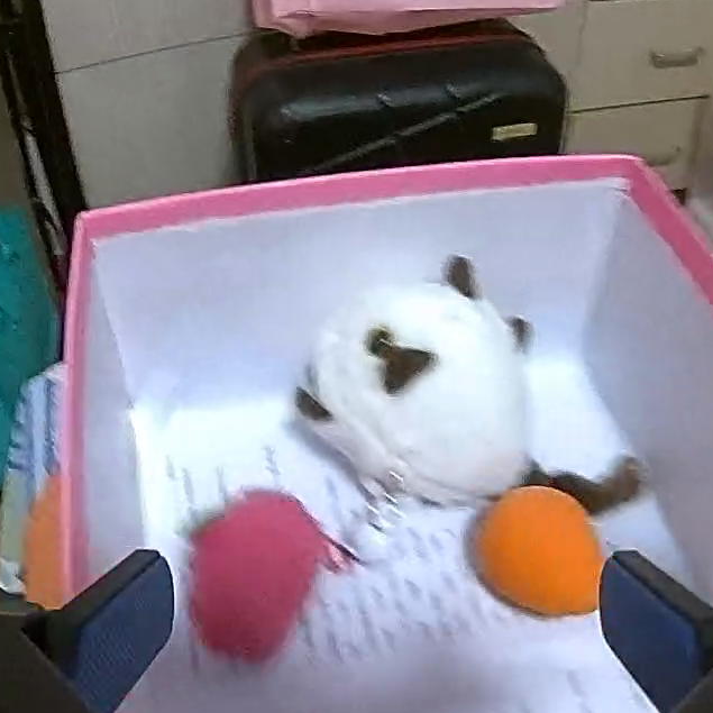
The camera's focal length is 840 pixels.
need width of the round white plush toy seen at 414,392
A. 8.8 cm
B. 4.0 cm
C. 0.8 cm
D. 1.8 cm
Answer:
A
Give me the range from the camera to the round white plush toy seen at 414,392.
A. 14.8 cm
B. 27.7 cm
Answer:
B
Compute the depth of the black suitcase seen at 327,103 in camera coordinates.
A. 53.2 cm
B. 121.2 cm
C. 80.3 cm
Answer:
C
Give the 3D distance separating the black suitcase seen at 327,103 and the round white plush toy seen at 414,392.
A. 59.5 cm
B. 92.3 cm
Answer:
A
